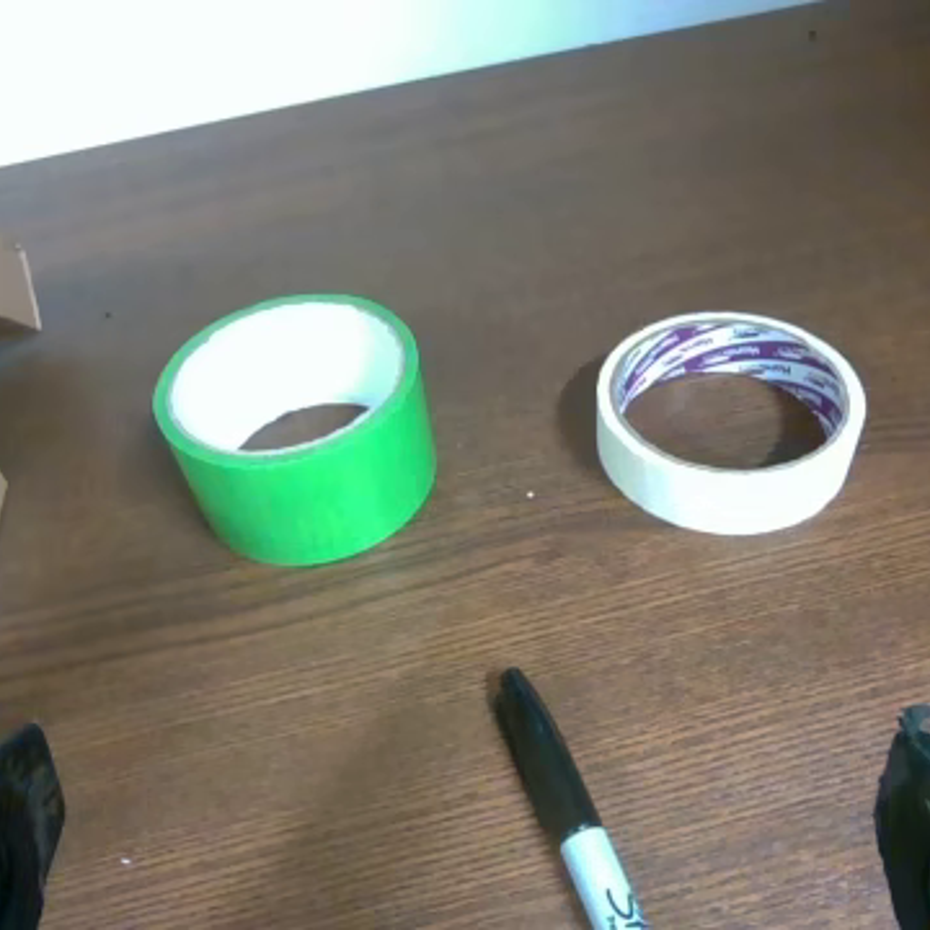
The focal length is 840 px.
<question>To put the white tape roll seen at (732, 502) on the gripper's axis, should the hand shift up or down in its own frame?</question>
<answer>down</answer>
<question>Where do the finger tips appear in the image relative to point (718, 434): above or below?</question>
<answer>below</answer>
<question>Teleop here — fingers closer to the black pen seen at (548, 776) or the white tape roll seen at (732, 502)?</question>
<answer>black pen</answer>
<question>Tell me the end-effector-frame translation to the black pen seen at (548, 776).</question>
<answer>right: 0.020 m; down: 0.093 m; forward: 0.091 m</answer>
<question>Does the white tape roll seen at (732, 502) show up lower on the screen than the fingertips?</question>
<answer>no</answer>
